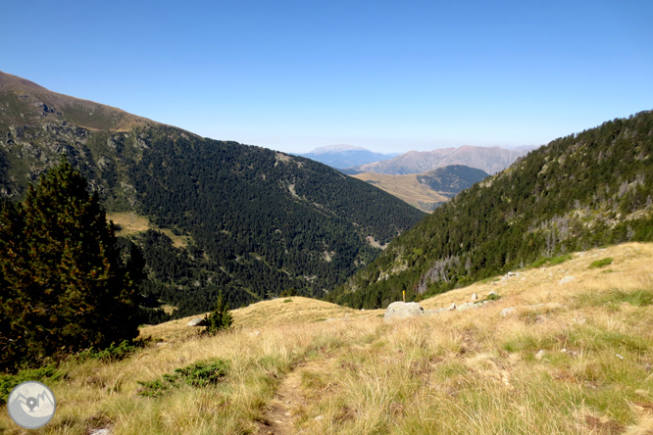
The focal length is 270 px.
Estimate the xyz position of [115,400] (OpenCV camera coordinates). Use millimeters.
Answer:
(-3727, 3225, 4680)

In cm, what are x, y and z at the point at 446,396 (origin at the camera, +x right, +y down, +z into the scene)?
(180, 268, 398)

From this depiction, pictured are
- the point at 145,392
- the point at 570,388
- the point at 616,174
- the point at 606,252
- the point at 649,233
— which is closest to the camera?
the point at 570,388

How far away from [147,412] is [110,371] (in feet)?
13.7

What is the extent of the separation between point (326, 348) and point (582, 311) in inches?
289

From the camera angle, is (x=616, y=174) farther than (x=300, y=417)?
Yes

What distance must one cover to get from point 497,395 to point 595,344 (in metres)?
3.19

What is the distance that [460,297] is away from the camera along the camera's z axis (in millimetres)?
24750

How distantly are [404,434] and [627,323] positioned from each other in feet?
21.0

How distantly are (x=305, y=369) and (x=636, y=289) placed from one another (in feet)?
35.3

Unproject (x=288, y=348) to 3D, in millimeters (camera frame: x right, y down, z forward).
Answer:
(-1034, 3584, 7266)

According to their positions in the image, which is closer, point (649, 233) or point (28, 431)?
point (28, 431)

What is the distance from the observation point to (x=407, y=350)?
627cm

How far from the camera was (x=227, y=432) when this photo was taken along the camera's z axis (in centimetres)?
352

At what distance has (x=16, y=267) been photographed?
14039mm

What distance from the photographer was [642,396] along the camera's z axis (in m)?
3.46

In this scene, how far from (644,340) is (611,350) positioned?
2.64ft

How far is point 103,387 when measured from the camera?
594cm

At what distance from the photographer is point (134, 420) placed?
3861mm

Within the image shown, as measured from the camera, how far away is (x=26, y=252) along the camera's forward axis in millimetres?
14977

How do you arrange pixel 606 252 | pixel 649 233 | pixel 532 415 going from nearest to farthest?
pixel 532 415 < pixel 606 252 < pixel 649 233

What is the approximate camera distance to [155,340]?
62.0 feet

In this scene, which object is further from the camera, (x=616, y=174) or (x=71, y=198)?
(x=616, y=174)
